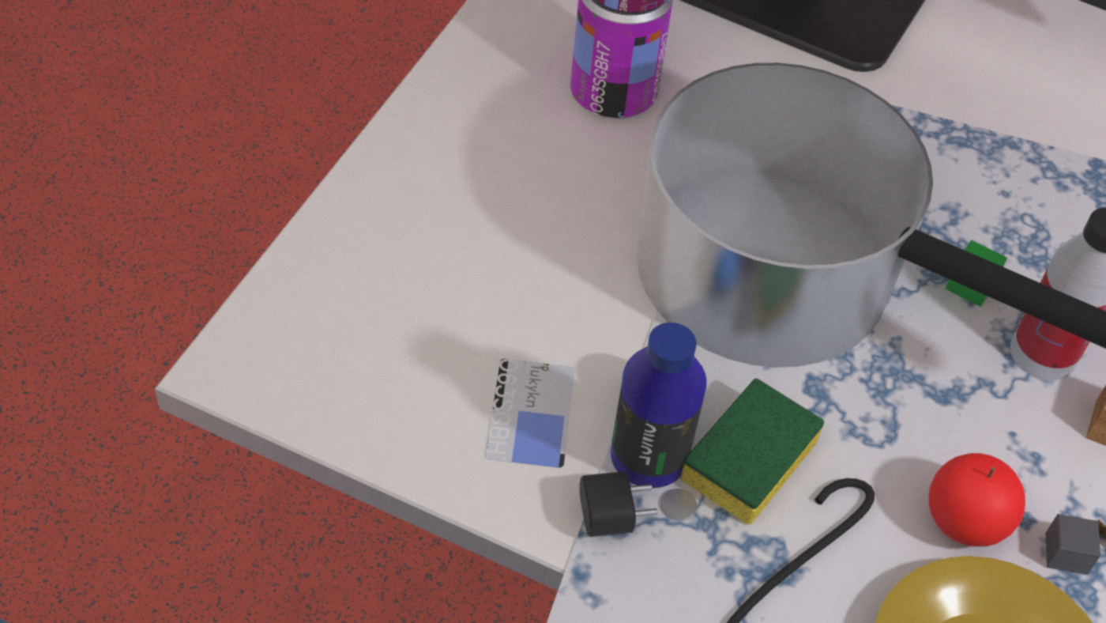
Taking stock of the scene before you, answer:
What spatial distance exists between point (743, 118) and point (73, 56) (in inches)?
54.99

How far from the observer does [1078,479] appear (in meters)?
1.043

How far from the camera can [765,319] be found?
104.2 cm

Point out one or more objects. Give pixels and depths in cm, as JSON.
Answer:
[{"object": "coin", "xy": [679, 504], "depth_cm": 100.8}, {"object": "card", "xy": [531, 413], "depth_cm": 104.9}]

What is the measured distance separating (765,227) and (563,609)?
0.366 metres

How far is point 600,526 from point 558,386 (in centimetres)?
12.9

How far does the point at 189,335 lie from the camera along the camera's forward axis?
1929 mm

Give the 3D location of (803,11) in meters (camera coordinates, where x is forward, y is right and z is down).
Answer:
(1.321, 0.220, -0.264)

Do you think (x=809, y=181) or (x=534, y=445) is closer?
(x=534, y=445)

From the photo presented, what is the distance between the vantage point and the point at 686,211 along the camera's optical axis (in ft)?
3.842

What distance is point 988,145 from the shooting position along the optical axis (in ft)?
4.078

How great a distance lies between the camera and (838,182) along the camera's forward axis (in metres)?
1.178

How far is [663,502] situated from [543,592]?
75.5 centimetres

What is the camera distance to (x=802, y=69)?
1.118m

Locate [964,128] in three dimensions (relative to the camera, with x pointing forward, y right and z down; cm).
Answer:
(125.4, 34.4, -15.3)

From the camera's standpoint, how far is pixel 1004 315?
1.131 meters

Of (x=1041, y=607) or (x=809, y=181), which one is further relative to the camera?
(x=809, y=181)

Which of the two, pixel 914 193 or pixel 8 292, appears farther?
pixel 8 292
